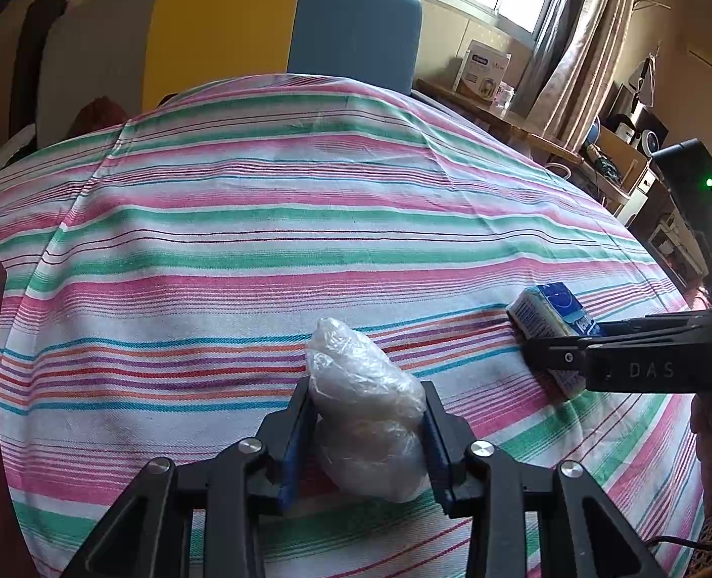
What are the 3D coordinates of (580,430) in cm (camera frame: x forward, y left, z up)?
(13.0, -12.9, -8.0)

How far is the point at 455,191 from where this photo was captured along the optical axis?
0.297 meters

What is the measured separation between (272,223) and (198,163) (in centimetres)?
11.3

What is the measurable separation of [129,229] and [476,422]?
0.734 ft

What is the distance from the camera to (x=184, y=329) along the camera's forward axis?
12.5cm

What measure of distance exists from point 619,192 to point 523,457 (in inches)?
69.56

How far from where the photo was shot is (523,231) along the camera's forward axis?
0.903ft

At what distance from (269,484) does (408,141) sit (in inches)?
13.70

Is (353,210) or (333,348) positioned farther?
(353,210)

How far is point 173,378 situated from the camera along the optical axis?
10.9 centimetres

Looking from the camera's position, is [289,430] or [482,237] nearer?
[289,430]

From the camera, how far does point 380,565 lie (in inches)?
2.99

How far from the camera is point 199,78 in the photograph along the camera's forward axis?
57.4 centimetres

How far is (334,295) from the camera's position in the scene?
0.536 feet

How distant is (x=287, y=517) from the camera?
8.4 cm

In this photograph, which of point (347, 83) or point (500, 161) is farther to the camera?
point (500, 161)

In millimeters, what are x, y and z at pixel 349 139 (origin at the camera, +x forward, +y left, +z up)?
(291, 7, 153)

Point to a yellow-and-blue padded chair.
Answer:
(281, 30)
